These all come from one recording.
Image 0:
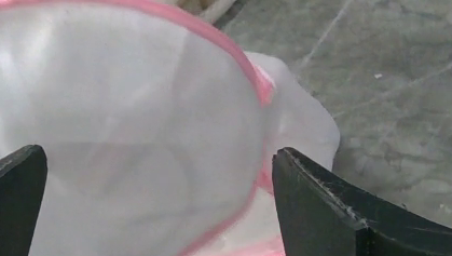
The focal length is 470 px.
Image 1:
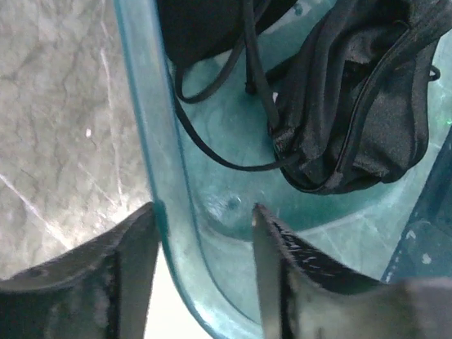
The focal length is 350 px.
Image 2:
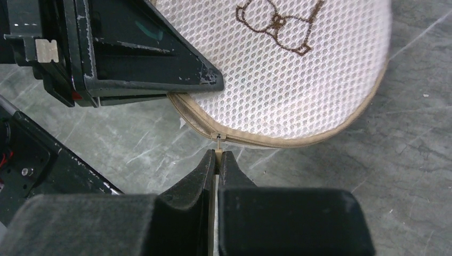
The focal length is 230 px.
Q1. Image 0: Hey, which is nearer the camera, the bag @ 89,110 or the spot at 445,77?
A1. the bag @ 89,110

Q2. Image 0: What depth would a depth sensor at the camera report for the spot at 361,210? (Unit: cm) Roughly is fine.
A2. roughly 9 centimeters

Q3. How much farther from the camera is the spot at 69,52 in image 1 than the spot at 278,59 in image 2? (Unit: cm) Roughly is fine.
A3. 3 centimeters

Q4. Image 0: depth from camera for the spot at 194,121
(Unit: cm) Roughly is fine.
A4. roughly 16 centimeters

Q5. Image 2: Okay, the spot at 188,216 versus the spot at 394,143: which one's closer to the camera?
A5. the spot at 188,216

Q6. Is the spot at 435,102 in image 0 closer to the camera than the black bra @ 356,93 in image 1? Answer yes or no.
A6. no

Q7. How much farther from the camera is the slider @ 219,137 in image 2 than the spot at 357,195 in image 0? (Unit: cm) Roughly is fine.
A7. 4 centimeters

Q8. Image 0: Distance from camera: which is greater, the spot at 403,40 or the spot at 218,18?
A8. the spot at 218,18

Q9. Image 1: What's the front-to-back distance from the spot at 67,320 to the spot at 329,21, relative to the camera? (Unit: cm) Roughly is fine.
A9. roughly 11 centimeters

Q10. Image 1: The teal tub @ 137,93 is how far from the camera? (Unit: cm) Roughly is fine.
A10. roughly 12 centimeters

